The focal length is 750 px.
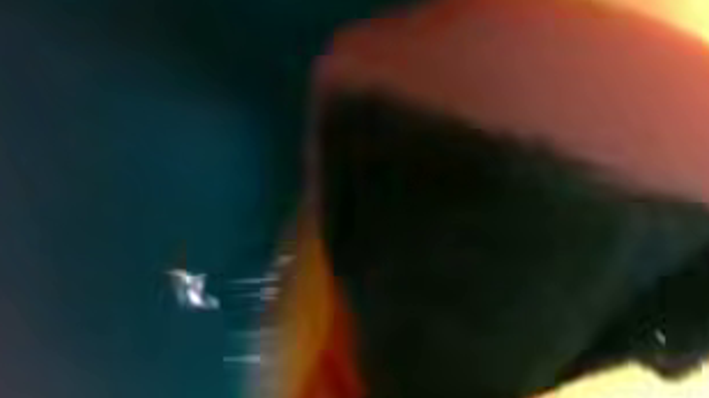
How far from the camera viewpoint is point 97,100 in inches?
4.17

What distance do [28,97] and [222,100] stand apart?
27mm

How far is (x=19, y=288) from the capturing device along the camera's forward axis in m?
0.12

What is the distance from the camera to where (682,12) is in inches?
3.72

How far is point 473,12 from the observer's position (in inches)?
3.75

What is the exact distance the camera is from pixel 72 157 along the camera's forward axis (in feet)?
0.36

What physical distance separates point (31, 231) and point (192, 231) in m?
0.02

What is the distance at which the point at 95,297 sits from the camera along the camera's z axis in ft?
0.40

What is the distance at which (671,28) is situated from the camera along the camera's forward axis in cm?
9.6

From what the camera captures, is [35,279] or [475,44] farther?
[35,279]

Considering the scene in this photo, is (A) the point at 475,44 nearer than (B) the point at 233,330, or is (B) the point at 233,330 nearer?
(A) the point at 475,44

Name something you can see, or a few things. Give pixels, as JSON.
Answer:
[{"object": "sponge", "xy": [549, 222]}]

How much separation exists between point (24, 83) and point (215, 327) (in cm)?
4.7

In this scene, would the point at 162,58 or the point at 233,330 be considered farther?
the point at 233,330

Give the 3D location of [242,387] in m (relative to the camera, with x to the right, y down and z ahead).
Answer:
(-0.019, 0.032, 0.129)

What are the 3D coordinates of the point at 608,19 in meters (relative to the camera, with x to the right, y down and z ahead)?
(0.033, -0.024, 0.095)

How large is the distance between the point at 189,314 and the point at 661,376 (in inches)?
3.14

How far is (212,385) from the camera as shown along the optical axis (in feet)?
0.43
